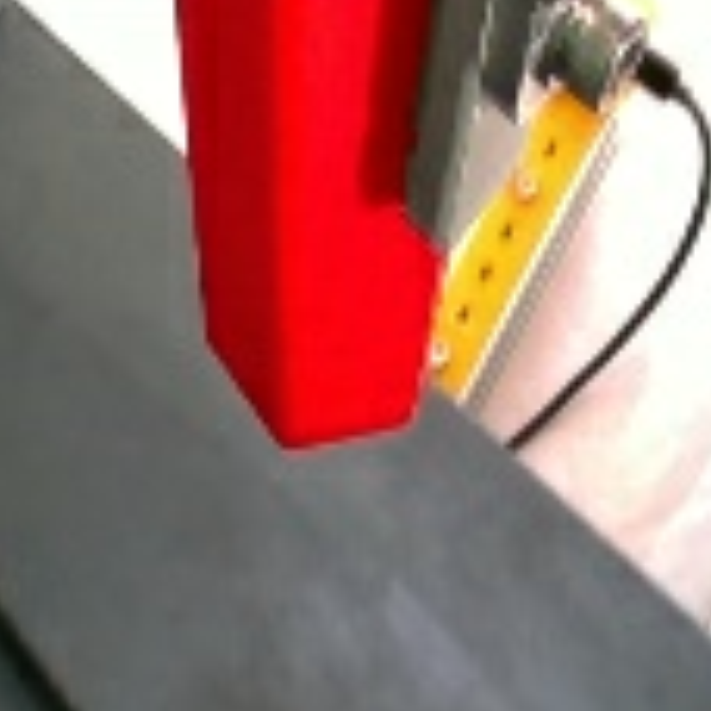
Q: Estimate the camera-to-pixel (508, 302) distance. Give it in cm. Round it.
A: Close to 51 centimetres.
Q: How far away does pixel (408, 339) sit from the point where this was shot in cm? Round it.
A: Approximately 16 centimetres.
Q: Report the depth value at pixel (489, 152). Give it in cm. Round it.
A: Looks like 12 centimetres.
